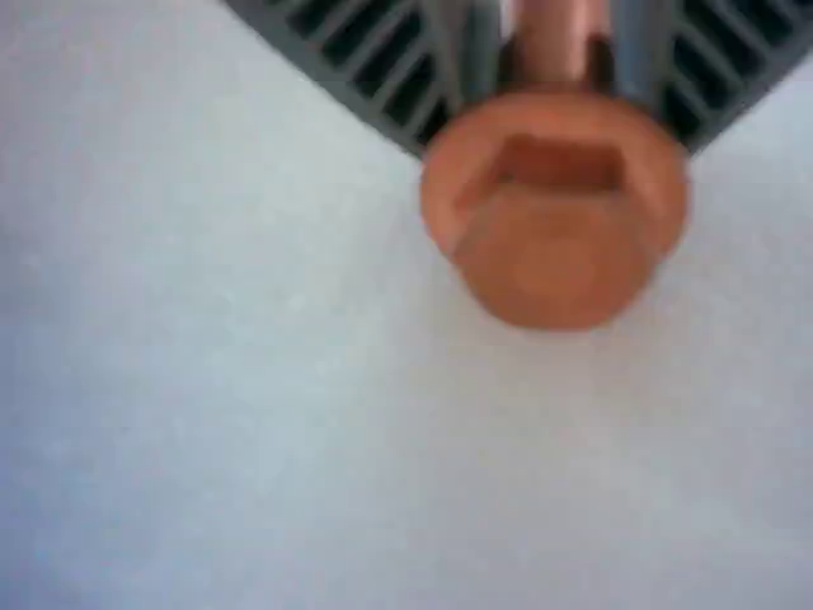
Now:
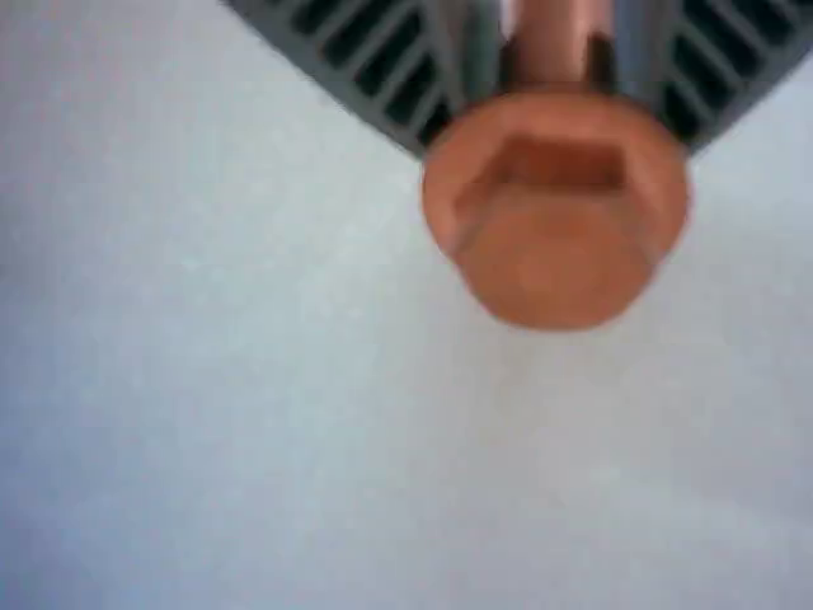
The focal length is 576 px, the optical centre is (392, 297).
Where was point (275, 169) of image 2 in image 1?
[209, 155]
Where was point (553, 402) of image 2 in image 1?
[540, 392]
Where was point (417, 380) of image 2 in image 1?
[393, 375]
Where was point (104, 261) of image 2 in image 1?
[49, 263]
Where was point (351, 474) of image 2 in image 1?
[337, 474]
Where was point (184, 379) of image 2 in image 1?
[152, 382]
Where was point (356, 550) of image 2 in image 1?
[353, 550]
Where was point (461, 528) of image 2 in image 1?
[459, 525]
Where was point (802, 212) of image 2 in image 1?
[798, 172]
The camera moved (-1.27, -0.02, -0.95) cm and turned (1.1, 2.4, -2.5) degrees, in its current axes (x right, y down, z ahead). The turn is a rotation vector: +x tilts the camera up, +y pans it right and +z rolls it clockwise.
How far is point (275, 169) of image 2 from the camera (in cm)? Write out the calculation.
In image 1: (209, 155)
Lens distortion: small
Without the rotation = (209, 155) rotated by (-1.1, -2.4, 2.5) degrees = (189, 156)
Disparity in x = 189 − 275 = -86 px
Pixels from centre = 189 − 392 = -203 px
Depth = (focal length × move right − pixels from centre × move ahead) ÷ disparity = (576 × (-1.27) − (-203) × (-0.95)) ÷ (-86) = (-731.52 − 192.85) ÷ (-86) = -924.37 ÷ (-86) = 10.7 cm
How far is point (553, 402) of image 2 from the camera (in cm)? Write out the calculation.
In image 1: (540, 392)
Lens distortion: small
Without the rotation = (540, 392) rotated by (-1.1, -2.4, 2.5) degrees = (511, 408)
Disparity in x = 511 − 553 = -42 px
Pixels from centre = 511 − 392 = 119 px
Depth = (focal length × move right − pixels from centre × move ahead) ÷ disparity = (576 × (-1.27) − 119 × (-0.95)) ÷ (-42) = (-731.52 − (-113.05)) ÷ (-42) = -618.47 ÷ (-42) = 14.7 cm
